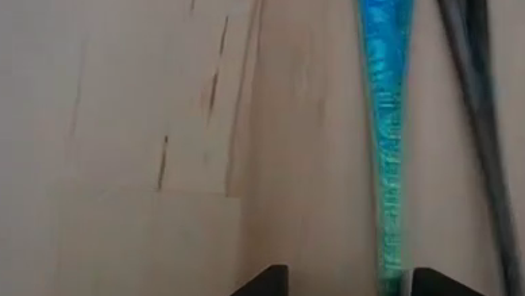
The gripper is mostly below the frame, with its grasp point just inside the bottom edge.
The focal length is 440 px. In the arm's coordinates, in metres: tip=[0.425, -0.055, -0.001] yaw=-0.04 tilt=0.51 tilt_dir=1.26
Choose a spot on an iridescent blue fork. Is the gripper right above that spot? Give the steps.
Iridescent blue fork: at (386, 211)
Spot straight below the gripper: (356, 291)
Offset right in the picture ≈ 0.008 m
Offset up in the picture ≈ 0.020 m
Picture right, in the arm's axes = (cos(yaw), sin(yaw)) = (cos(-0.04), sin(-0.04)) = (0.999, -0.040)
Picture up, in the arm's axes = (-sin(yaw), cos(yaw)) = (0.040, 0.999)
Move = offset right × picture right + offset up × picture up = 0.008 × (0.999, -0.040) + 0.020 × (0.040, 0.999) = (0.009, 0.020) m
Goal = tip + move = (0.425, -0.055) + (0.009, 0.020) = (0.434, -0.035) m
Distance to move = √(0.009² + 0.020²) = 0.022 m
Lined up (within 0.02 m)? 0.022 ≥ 0.02, so no
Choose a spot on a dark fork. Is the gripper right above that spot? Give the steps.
Dark fork: at (475, 116)
Spot straight below the gripper: (356, 291)
Offset right in the picture ≈ 0.033 m
Offset up in the picture ≈ 0.046 m
Picture right, in the arm's axes = (cos(yaw), sin(yaw)) = (cos(-0.04), sin(-0.04)) = (0.999, -0.040)
Picture up, in the arm's axes = (-sin(yaw), cos(yaw)) = (0.040, 0.999)
Move = offset right × picture right + offset up × picture up = 0.033 × (0.999, -0.040) + 0.046 × (0.040, 0.999) = (0.035, 0.045) m
Goal = tip + move = (0.425, -0.055) + (0.035, 0.045) = (0.460, -0.010) m
Distance to move = √(0.035² + 0.045²) = 0.057 m
Lined up (within 0.02 m)? 0.057 ≥ 0.02, so no
